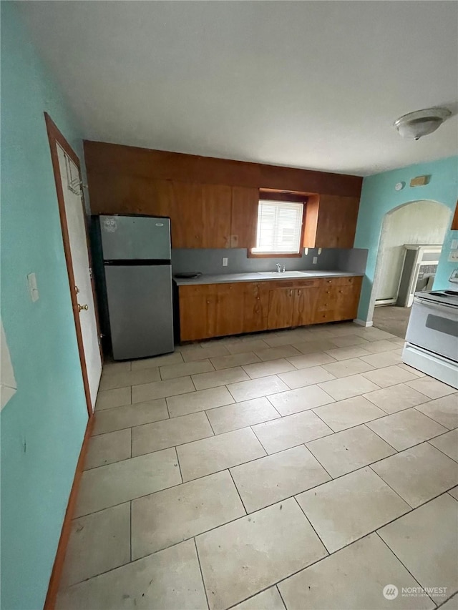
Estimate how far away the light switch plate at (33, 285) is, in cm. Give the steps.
Edge pixels: (31, 272), (35, 302)
Real size ~ 12.8 cm
Size in the image = sqrt((35 - 31)**2 + (302 - 272)**2) = 30 px
Focal length ~ 250 px
Distance = focal length * real size / size in the image = 250 * 12.8 / 30 = 106.7 cm
